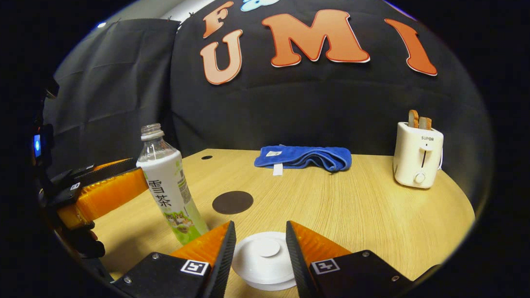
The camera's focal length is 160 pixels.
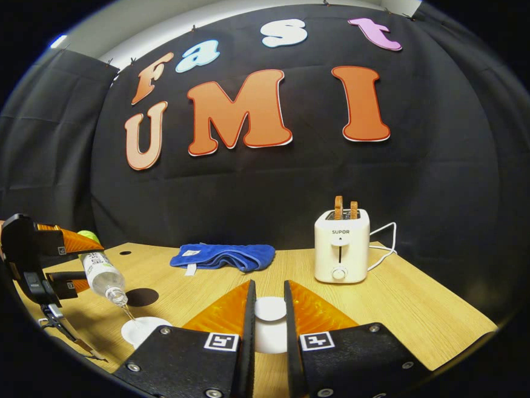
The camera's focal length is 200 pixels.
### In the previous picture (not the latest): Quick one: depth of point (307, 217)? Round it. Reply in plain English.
The estimated depth of point (307, 217) from the camera is 25 cm.

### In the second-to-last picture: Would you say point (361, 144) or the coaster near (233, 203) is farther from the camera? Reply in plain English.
Of point (361, 144) and the coaster near (233, 203), the more distant from the viewpoint is point (361, 144).

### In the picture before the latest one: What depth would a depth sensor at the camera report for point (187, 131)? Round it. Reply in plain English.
Measured from the camera, point (187, 131) is 87 cm away.

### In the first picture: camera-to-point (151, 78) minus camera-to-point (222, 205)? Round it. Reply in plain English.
Measured from the camera, point (151, 78) sits behind point (222, 205) by 38 cm.

